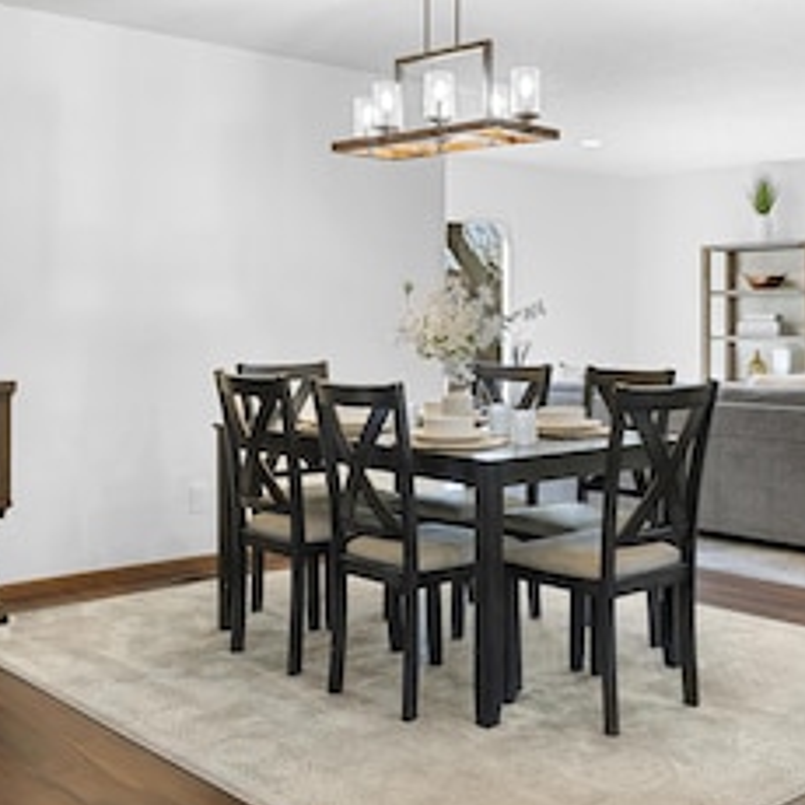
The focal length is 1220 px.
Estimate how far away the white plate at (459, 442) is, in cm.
398.6
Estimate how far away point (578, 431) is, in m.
4.266
